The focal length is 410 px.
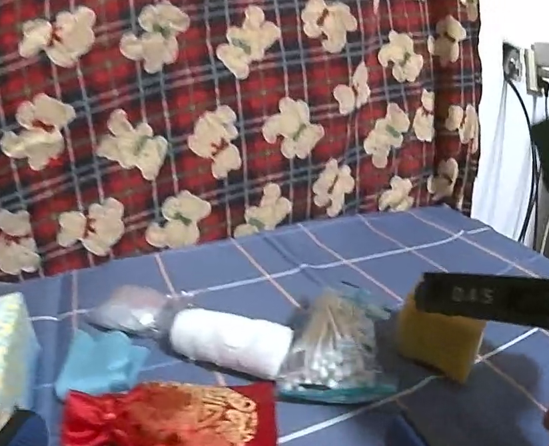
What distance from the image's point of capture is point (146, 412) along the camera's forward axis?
173 millimetres

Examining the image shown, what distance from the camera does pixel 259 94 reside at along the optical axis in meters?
0.449

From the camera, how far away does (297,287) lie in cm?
36.7

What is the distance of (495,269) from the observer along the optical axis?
1.340 feet

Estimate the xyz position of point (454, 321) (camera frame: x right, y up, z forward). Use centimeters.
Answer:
(11.5, -5.7, 23.4)

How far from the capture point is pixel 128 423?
0.171 m

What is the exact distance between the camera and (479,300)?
0.162 m

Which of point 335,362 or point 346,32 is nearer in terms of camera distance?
point 335,362

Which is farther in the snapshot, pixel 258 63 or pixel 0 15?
pixel 258 63

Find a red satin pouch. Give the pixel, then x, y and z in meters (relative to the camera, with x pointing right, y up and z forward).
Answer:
(184,435), at (-0.039, -0.095, 0.162)

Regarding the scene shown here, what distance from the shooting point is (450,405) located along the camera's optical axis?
219 mm

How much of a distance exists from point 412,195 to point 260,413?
486 millimetres

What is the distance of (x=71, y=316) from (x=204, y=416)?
0.642 feet

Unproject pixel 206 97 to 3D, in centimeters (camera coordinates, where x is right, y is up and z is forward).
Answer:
(-6.9, 13.8, 42.4)

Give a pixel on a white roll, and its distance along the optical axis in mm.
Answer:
(230, 342), 241 mm

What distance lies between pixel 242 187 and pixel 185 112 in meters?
0.111

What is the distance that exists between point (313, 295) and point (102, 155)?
0.820ft

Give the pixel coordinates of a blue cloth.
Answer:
(97, 362)

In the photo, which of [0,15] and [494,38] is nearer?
[0,15]

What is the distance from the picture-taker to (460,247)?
0.462m

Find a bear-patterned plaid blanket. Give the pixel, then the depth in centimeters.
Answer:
(94, 62), 34.8 centimeters
